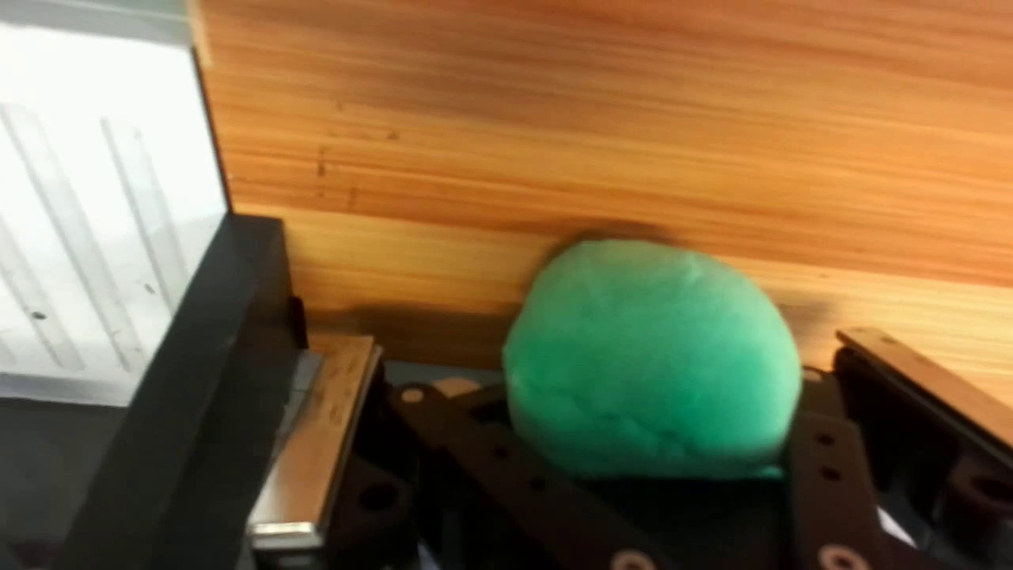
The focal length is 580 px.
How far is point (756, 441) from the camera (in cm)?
9.2
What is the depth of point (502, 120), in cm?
10.8
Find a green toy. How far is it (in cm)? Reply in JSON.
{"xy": [652, 366], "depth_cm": 9.3}
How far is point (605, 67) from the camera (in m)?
0.10
